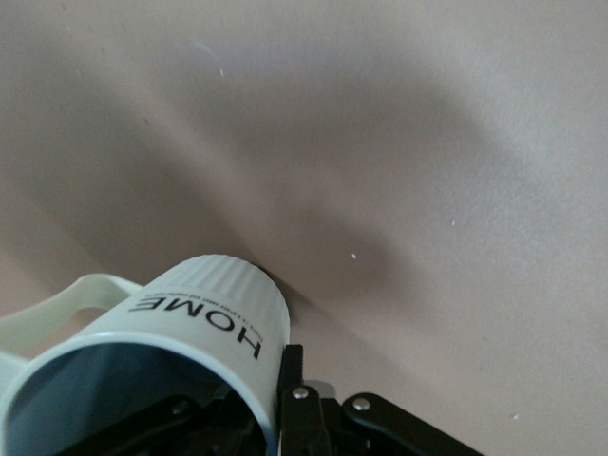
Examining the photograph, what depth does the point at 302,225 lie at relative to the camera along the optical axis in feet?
0.61

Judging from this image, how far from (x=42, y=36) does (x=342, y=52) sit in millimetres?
158

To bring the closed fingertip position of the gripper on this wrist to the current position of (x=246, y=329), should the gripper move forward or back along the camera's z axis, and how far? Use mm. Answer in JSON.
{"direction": "back", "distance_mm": 31}

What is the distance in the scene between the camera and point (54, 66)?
7.60 inches

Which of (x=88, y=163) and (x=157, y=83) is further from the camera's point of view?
(x=88, y=163)

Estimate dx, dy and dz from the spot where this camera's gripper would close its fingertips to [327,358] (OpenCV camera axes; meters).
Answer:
(0.022, 0.011, 0.038)

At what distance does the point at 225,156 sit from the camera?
0.18 m

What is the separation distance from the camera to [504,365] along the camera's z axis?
0.18 meters

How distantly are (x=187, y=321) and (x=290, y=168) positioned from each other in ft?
0.29

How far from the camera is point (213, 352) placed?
4.37 inches

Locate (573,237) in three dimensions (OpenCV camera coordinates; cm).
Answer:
(11.5, 0.4, 15.7)

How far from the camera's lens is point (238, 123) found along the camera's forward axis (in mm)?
178

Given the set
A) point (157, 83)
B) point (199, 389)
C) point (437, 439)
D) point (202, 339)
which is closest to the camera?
point (437, 439)

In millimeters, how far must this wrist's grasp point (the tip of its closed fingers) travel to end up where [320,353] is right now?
43

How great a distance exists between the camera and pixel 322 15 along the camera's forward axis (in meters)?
0.16

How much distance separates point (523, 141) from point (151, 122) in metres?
0.18

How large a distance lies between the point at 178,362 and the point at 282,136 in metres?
0.14

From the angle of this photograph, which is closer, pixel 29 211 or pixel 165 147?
pixel 165 147

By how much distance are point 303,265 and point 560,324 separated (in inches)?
4.85

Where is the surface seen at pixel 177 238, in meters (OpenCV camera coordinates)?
(-0.072, 0.005, 0.204)

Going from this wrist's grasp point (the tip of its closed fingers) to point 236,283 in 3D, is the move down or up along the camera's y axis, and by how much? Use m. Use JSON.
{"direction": "up", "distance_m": 0.036}

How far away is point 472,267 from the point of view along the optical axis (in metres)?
0.17

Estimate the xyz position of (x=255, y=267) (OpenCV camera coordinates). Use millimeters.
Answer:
(-27, 20, 194)

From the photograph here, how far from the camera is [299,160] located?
0.18 m

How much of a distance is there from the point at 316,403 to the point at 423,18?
0.494 feet

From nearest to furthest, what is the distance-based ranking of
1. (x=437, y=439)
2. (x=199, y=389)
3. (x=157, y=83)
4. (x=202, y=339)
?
(x=437, y=439)
(x=202, y=339)
(x=157, y=83)
(x=199, y=389)
